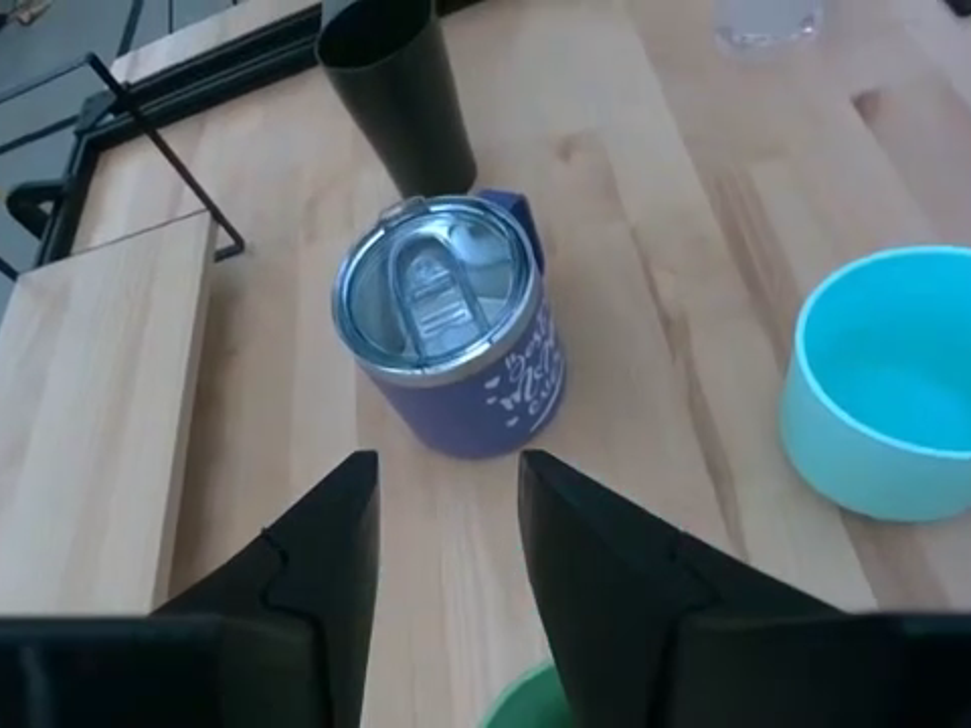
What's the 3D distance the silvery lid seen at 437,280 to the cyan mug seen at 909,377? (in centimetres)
21.7 centimetres

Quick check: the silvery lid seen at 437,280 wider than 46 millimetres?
yes

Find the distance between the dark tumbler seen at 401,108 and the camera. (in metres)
0.393 metres

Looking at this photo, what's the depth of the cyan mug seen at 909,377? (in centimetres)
29.2 centimetres

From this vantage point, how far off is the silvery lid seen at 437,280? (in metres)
0.310 metres

